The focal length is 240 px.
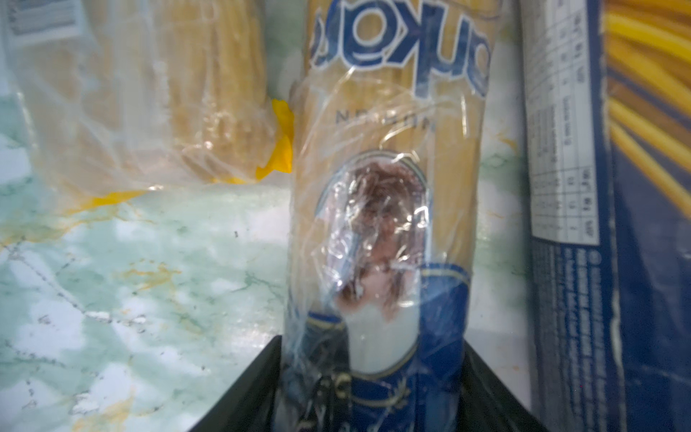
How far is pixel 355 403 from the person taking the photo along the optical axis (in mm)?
63

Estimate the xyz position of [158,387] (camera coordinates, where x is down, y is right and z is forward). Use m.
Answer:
(0.069, -0.086, 0.100)

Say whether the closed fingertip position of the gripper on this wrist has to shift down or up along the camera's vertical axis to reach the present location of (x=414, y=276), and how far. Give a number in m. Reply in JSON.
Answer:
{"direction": "up", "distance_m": 0.034}

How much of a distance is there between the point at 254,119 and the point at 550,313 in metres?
0.108

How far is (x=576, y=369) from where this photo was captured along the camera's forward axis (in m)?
0.072

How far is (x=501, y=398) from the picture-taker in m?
0.060

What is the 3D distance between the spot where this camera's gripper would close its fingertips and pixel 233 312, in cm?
5.4

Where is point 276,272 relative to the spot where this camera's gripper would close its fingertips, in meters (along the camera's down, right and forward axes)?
(-0.026, -0.035, 0.004)

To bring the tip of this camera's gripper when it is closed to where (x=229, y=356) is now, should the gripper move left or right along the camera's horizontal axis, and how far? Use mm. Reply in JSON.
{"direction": "left", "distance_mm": 55}

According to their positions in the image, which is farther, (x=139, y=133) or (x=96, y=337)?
(x=96, y=337)

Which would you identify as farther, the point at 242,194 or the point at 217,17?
the point at 242,194

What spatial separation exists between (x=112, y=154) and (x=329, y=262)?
0.211ft

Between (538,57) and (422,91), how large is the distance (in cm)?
4.6

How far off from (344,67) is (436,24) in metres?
0.026

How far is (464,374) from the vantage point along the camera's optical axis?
0.073 metres

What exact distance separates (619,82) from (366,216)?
71 millimetres

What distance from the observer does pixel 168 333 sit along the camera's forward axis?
0.326 feet

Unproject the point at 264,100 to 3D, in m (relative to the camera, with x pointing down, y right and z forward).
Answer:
(-0.029, -0.028, 0.068)

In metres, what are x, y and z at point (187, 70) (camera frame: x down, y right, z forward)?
(-0.033, -0.046, 0.062)

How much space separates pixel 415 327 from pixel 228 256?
78 millimetres

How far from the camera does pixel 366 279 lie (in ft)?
0.210

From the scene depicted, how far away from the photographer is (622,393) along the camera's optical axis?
0.208 ft

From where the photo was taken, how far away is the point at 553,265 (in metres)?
0.077

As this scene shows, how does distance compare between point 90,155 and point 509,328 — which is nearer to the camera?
point 90,155

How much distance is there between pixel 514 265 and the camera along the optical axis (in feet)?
0.311
